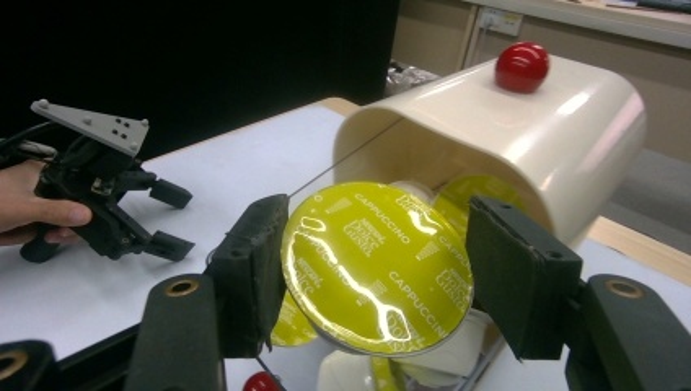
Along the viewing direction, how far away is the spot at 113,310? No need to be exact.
12 inches.
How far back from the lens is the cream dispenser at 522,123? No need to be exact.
6 inches.
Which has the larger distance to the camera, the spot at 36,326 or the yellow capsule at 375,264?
The spot at 36,326.
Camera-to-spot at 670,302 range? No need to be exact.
14 inches.
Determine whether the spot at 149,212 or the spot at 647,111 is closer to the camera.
The spot at 149,212.
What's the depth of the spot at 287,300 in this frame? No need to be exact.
7 inches.
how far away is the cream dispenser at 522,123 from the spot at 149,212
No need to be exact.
15 inches.
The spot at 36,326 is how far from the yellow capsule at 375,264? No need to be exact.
13 inches.
